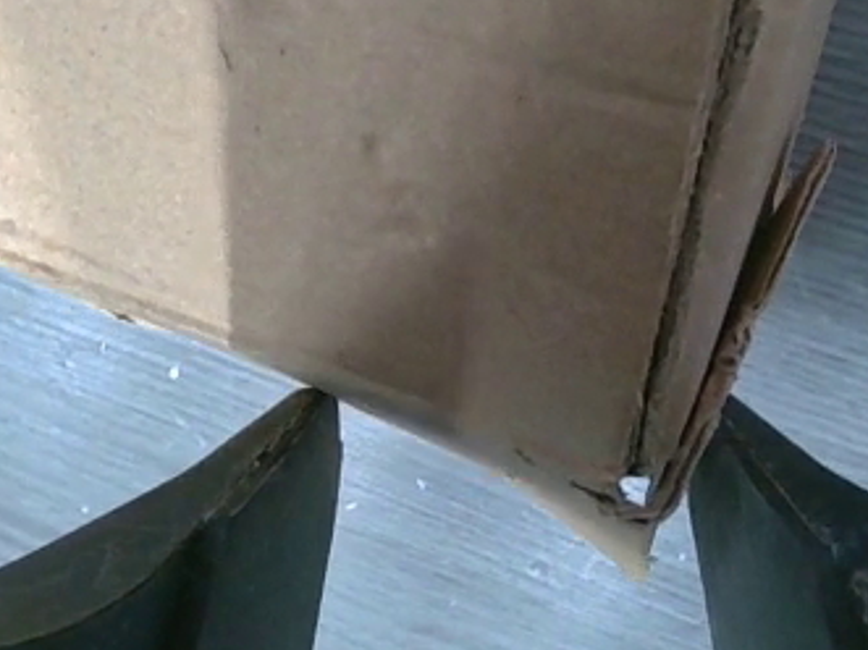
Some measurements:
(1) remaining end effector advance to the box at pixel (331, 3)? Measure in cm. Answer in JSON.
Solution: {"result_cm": 1.0}
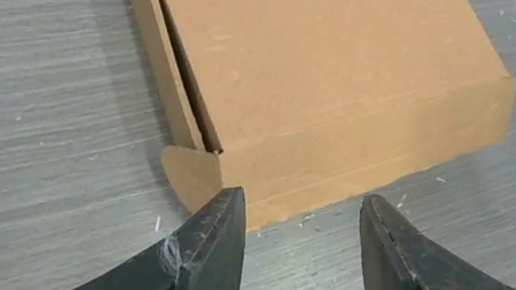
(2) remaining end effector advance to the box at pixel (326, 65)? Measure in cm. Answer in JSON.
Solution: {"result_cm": 18.8}
